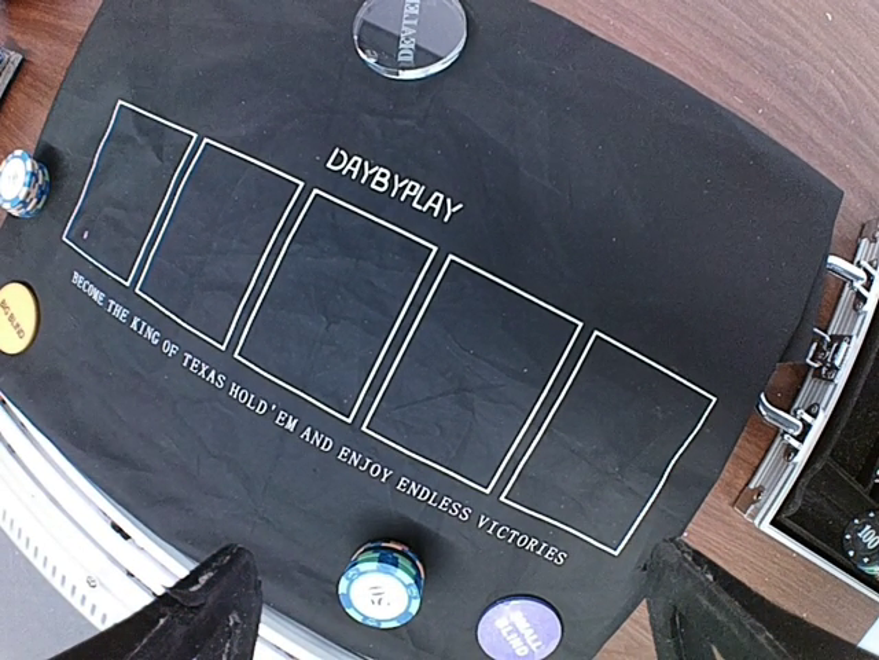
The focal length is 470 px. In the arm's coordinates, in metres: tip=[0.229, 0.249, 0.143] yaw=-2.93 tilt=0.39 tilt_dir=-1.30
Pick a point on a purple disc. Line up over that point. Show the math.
Purple disc: at (518, 629)
Going straight down, the gripper lands at: (458, 436)
Offset right in the picture: about 0.032 m
Offset up in the picture: about -0.115 m
Picture right, in the arm's axes = (cos(yaw), sin(yaw)) = (cos(-2.93), sin(-2.93)) = (-0.978, -0.210)
Picture up, in the arm's axes = (-sin(yaw), cos(yaw)) = (0.210, -0.978)
Move = offset right * picture right + offset up * picture up = 0.032 * (-0.978, -0.210) + (-0.115) * (0.210, -0.978) = (-0.055, 0.106) m
Goal = tip + move = (0.229, 0.249) + (-0.055, 0.106) = (0.174, 0.355) m
Length of the move = sqrt((-0.055)^2 + 0.106^2) = 0.119 m
Lined up already (within 0.02 m)? 0.119 >= 0.02, so no
